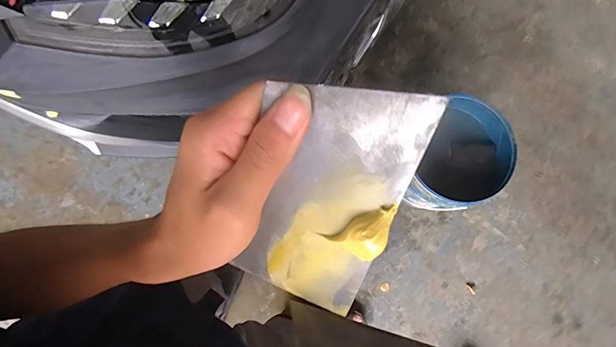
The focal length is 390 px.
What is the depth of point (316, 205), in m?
0.185
